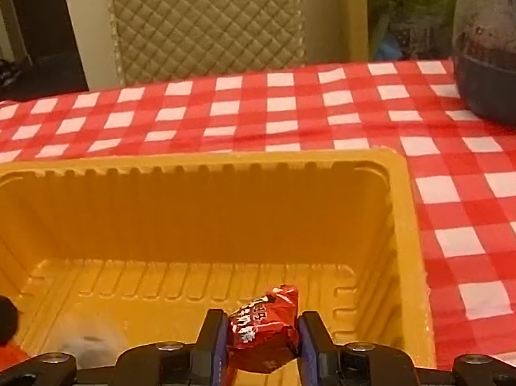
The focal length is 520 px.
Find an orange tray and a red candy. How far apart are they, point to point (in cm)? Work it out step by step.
Orange tray: pixel (129, 246), depth: about 32.8 cm
Red candy: pixel (265, 334), depth: about 12.9 cm
Difference across the image: about 8.6 cm
Depth difference = 32.8 - 12.9 = 19.9 cm
Straight-line distance = sqrt(difference across the image^2 + depth difference^2) = sqrt(8.6^2 + 19.9^2) = 21.7 cm
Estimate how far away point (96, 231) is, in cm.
32.7
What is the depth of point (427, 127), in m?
0.430
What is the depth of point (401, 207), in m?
0.247
